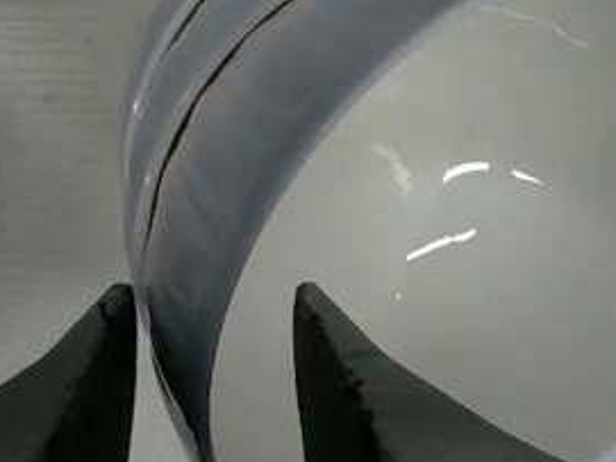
The camera is separated from pixel 458,96 by 7.9 inches.
The depth of pixel 148,417 is 11.8 inches.
In the comparison between pixel 96,39 and pixel 614,376, the closer to the camera is pixel 614,376.
The range from the camera to pixel 428,283 is 8.0 inches.
Pixel 503,449 and pixel 80,217 differ in depth, and the closer of them is pixel 503,449.
The segment joining pixel 80,217 and pixel 458,96 has a length of 4.5 inches.
